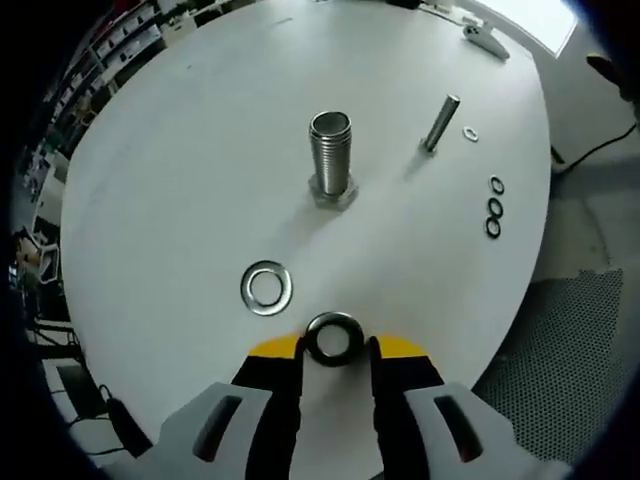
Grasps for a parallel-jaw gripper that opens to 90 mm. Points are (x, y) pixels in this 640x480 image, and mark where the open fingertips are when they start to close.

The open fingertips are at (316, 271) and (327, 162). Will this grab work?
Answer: No

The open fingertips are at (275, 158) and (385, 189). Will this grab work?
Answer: Yes

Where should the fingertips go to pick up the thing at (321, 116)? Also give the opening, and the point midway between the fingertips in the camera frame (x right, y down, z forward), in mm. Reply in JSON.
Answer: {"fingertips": [[299, 169], [362, 157]], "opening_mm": 36, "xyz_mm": [-2, -45, 112]}

